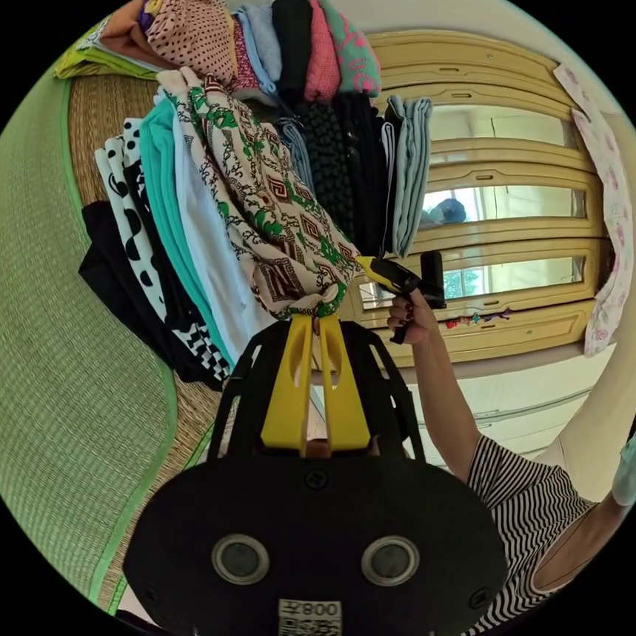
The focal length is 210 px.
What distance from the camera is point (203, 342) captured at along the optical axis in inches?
9.55

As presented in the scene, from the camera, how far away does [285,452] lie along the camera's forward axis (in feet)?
0.196

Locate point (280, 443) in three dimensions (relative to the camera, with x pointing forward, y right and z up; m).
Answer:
(0.060, -0.012, -0.041)

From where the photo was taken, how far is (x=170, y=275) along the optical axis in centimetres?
21.0

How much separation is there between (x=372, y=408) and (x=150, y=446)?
294mm

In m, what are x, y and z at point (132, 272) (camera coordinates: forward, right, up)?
(0.187, -0.221, 0.056)

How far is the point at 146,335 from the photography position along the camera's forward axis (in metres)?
0.204

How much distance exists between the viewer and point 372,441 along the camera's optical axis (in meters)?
0.061

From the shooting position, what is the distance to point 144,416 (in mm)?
187

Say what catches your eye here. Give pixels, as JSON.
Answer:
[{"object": "green woven mat", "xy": [39, 346]}, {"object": "patterned short sleeve", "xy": [269, 205]}]

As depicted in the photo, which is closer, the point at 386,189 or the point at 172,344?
the point at 172,344

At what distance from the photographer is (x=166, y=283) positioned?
21.0 centimetres

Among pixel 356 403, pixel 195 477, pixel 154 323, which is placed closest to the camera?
pixel 195 477

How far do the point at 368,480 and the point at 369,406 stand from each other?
0.029 m

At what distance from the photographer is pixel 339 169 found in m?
0.432

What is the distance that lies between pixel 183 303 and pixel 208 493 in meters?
0.234

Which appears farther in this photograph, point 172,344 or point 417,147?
point 417,147

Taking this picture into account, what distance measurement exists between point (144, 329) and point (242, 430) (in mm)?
234
